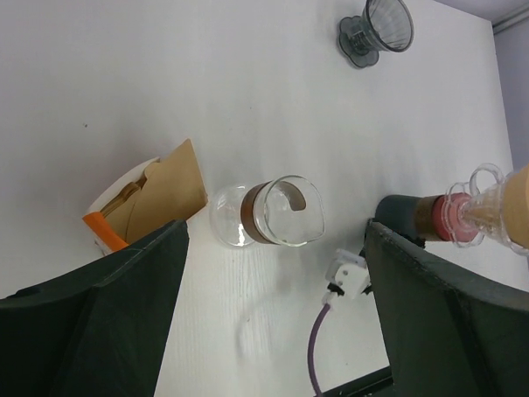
Seen from the camera, the brown coffee filter seen at [525, 198] lies at a depth of 36.4 centimetres.
To bring the tool in line with the brown coffee filter seen at [525, 198], nudge it right.
